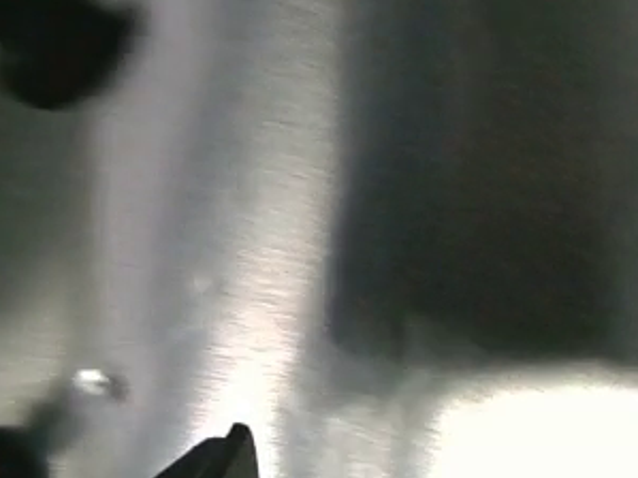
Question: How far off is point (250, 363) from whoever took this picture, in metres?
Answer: 0.127 m or so.

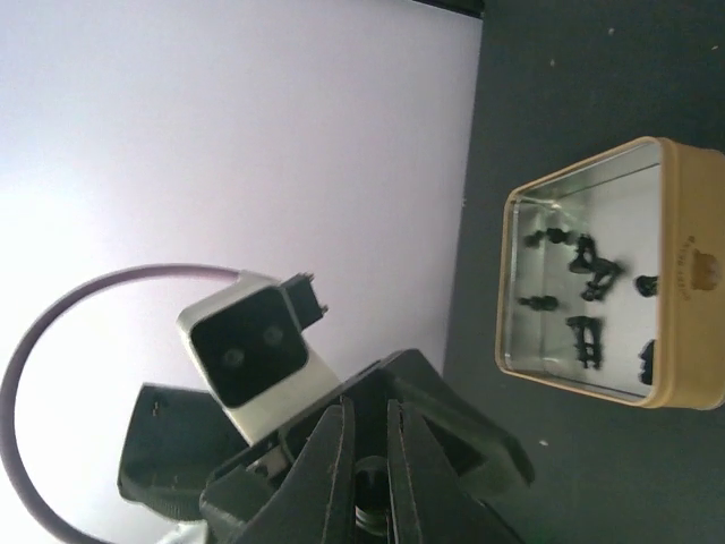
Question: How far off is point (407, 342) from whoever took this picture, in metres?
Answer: 0.762 m or so.

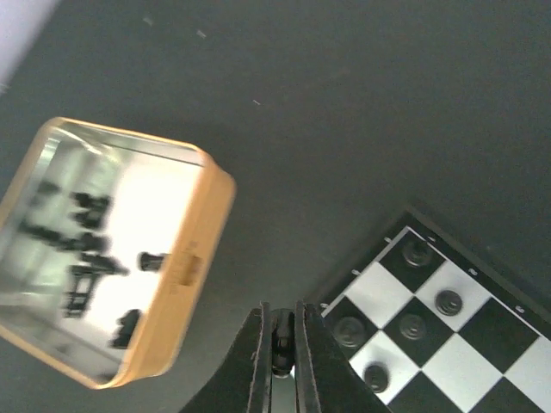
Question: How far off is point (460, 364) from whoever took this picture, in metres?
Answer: 0.200 m or so.

